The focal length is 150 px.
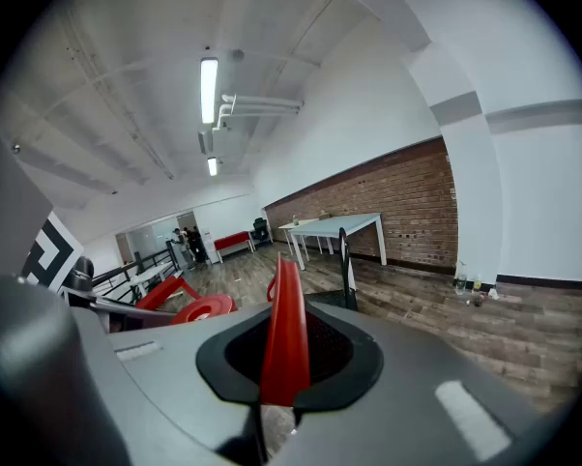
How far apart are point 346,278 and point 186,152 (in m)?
4.502

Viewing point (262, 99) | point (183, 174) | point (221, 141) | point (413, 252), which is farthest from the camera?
point (183, 174)

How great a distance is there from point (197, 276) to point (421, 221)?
4871mm

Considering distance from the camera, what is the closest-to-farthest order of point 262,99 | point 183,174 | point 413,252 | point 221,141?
point 413,252, point 262,99, point 221,141, point 183,174

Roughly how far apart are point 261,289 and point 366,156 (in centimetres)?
232.9

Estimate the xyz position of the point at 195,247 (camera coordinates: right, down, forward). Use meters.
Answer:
(-3.711, 0.550, 5.089)

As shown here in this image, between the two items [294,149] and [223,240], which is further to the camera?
[223,240]

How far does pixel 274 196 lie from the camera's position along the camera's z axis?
13.376 ft

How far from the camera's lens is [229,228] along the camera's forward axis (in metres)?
5.071

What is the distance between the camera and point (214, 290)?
2486mm

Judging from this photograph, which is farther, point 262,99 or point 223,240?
point 223,240

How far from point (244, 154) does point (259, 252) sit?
3.062 metres

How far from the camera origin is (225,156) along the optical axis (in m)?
3.673

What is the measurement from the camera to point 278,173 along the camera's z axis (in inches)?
133.14

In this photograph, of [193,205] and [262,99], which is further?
[193,205]

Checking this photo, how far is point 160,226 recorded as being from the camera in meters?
4.283

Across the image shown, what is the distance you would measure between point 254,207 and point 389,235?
480.6 centimetres

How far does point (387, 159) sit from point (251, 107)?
199.1 cm

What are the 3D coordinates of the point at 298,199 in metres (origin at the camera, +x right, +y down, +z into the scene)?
(0.166, -0.770, 3.284)

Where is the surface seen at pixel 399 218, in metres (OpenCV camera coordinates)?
(1.270, -0.163, 1.453)

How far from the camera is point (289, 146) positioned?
8.684 feet

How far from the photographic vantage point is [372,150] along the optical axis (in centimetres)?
135.3

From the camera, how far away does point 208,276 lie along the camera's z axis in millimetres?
3338
